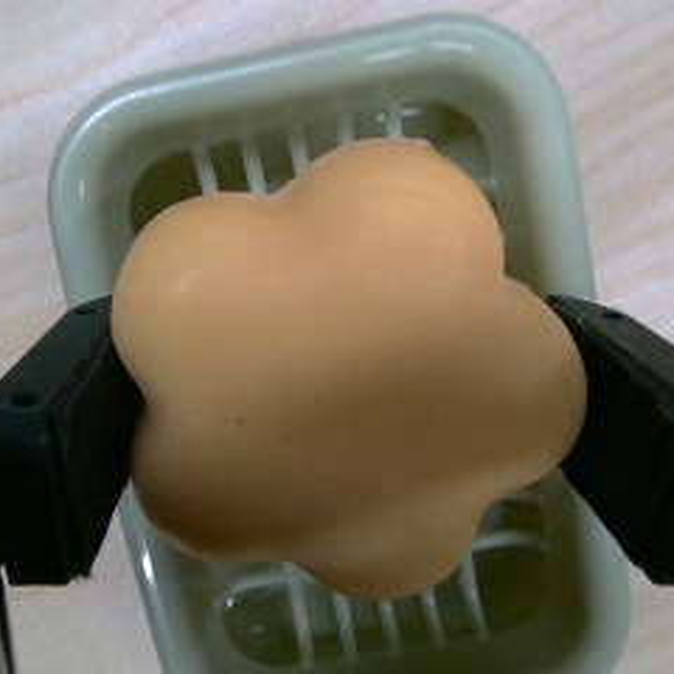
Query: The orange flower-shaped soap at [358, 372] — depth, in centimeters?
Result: I'd estimate 7.2cm.
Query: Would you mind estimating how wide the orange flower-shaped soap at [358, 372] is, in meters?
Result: About 0.059m across.
